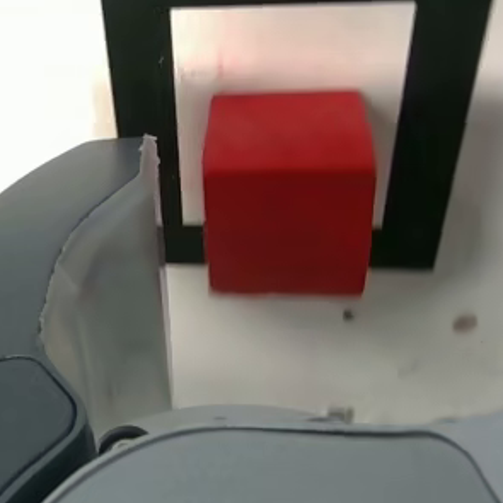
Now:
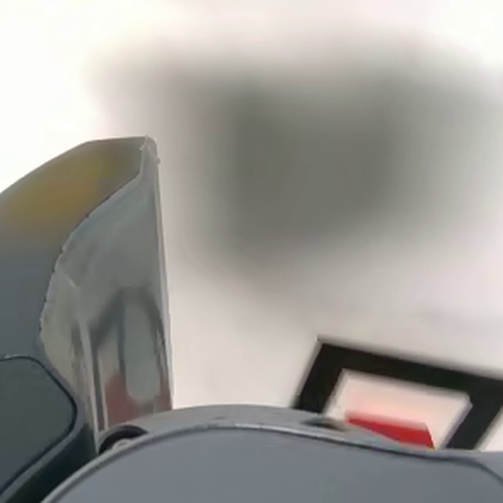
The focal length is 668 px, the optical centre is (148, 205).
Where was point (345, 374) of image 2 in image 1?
[170, 8]
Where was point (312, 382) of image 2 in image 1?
[125, 42]
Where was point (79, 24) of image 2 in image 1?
out of view
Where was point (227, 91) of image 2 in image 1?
out of view
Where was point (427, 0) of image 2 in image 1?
out of view
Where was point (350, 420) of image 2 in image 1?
[221, 106]
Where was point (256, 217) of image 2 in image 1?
out of view
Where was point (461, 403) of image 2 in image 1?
[400, 14]
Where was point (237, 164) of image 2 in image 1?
out of view
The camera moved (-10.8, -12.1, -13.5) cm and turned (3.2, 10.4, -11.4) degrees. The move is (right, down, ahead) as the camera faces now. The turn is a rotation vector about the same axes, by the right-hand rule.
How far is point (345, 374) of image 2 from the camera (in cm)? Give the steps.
Same point in image 1: (170, 8)
Lens distortion: small
Without the rotation = (170, 8) rotated by (-3.2, -10.4, 11.4) degrees = (84, 43)
Shift in y = 43 - 374 = -331 px
Pixels from centre = 43 - 205 = -162 px
Depth = (focal length * move down - pixels from centre * move ahead) / shift = (668 * (-12.1) - (-162) * (-13.5)) / (-331) = (-8082.8 - 2187) / (-331) = -10269.8 / (-331) = 31.0 cm
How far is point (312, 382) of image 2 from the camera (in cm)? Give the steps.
Same point in image 1: (125, 42)
Lens distortion: small
Without the rotation = (125, 42) rotated by (-3.2, -10.4, 11.4) degrees = (33, 65)
Shift in y = 65 - 382 = -317 px
Pixels from centre = 65 - 205 = -140 px
Depth = (focal length * move down - pixels from centre * move ahead) / shift = (668 * (-12.1) - (-140) * (-13.5)) / (-317) = (-8082.8 - 1890) / (-317) = -9972.8 / (-317) = 31.5 cm
